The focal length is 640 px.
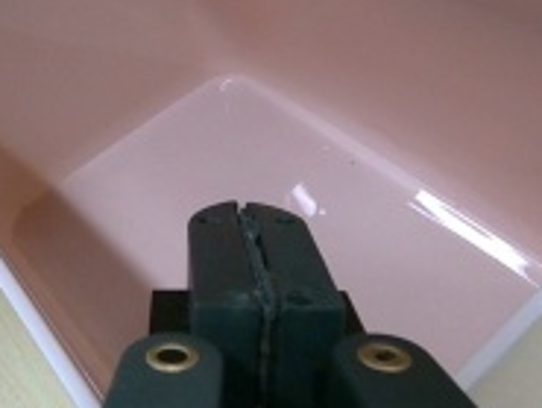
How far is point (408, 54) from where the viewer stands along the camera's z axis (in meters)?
0.23

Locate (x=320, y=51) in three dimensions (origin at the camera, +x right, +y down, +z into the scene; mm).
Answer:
(19, -63, 270)

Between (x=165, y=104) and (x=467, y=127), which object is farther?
(x=165, y=104)

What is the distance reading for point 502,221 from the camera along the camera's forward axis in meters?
0.25

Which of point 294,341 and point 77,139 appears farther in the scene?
point 77,139

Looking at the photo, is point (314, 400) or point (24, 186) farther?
point (24, 186)

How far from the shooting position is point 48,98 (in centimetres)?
26.4

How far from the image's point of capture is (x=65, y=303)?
249 millimetres

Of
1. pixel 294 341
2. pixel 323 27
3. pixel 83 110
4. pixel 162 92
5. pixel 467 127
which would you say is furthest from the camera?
pixel 162 92

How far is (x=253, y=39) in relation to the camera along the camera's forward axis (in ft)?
0.99

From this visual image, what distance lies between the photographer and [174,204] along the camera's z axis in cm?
27.6

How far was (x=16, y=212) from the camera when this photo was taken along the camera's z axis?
0.28 meters

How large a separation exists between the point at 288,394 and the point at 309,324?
0.01 metres

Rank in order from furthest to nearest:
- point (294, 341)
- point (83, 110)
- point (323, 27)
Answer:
point (83, 110) > point (323, 27) > point (294, 341)

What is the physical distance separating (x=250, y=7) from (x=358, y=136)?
0.07m

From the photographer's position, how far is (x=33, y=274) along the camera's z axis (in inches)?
10.13

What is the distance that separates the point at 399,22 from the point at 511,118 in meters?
0.05

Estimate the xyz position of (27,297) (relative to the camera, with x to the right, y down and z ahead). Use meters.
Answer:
(-0.036, 0.014, 0.091)

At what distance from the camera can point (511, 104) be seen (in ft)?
0.69

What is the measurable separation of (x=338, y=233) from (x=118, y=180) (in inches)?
4.07

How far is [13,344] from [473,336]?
171 mm

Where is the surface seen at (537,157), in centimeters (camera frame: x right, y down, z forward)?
(8.4, -1.5, 21.7)

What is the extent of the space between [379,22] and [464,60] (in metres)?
0.04
